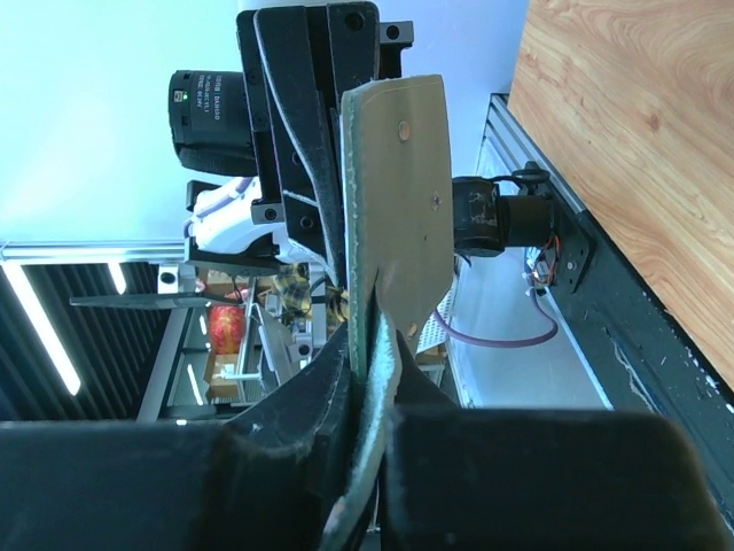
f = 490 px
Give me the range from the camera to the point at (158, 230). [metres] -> Approximately 0.912 m.
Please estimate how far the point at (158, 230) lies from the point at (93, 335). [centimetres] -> Approximately 347.6 cm.
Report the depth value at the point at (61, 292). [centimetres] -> Approximately 350.5 cm.
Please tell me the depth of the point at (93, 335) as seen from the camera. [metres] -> Approximately 3.881 m.
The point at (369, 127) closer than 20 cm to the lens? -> Yep.
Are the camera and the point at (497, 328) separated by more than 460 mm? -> Yep.
